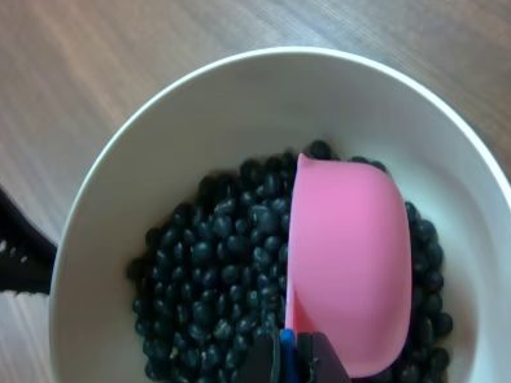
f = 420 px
1. Please state the horizontal and vertical adjustment that aligns the gripper's axis with the scoop near x=350, y=265.
right by 17 millimeters, then up by 1 millimeter
2. how far left-right is the beans near x=206, y=305 relative to the hand
left by 37 millimeters
3. The beans near x=206, y=305 — how far ahead of the fingertips along the approach axis?
about 69 millimeters
4. In gripper-forward terms, how far away is the scoop near x=350, y=265 from the tips?
about 34 millimeters
